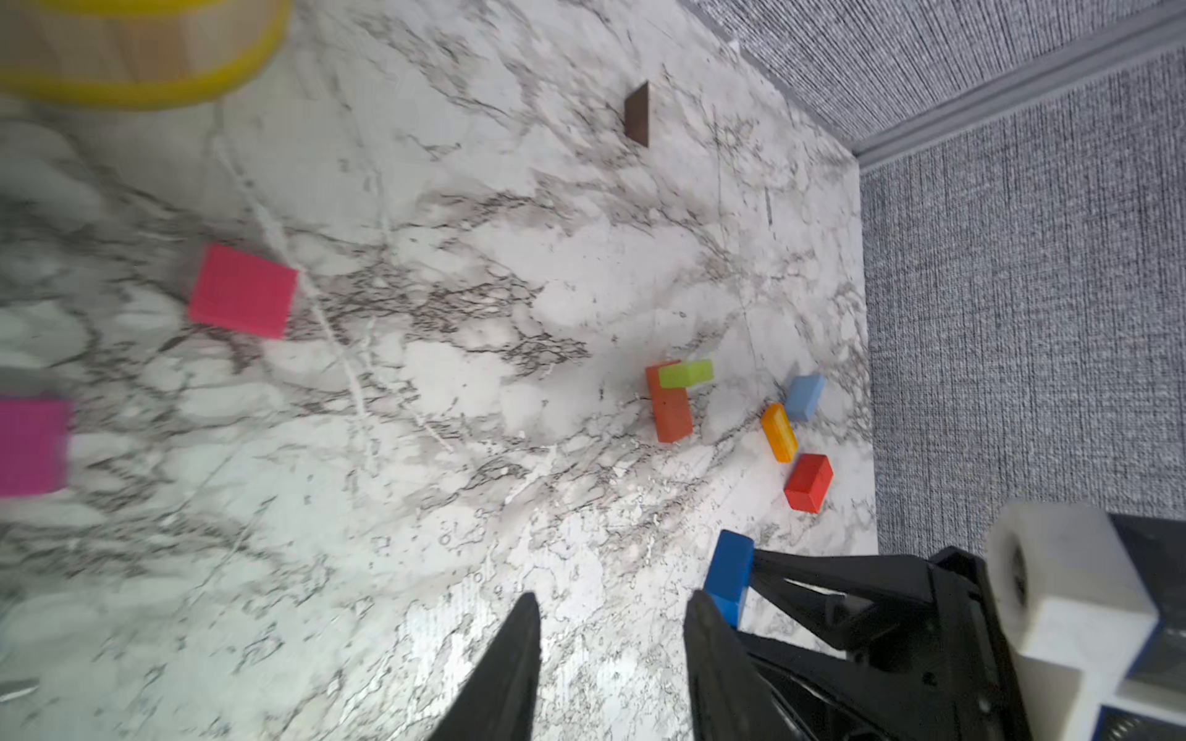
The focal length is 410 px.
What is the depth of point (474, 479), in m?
0.245
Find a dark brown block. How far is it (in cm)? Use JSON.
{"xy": [640, 99], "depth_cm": 32.6}
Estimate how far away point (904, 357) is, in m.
0.680
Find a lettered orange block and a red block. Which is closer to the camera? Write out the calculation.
Lettered orange block: pixel (776, 425), depth ≈ 44.2 cm
Red block: pixel (244, 289), depth ≈ 17.3 cm
Comparison: 17.3 < 44.2
Closer to the camera: red block
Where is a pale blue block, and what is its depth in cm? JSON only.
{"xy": [805, 389], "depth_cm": 47.7}
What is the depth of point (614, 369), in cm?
31.9
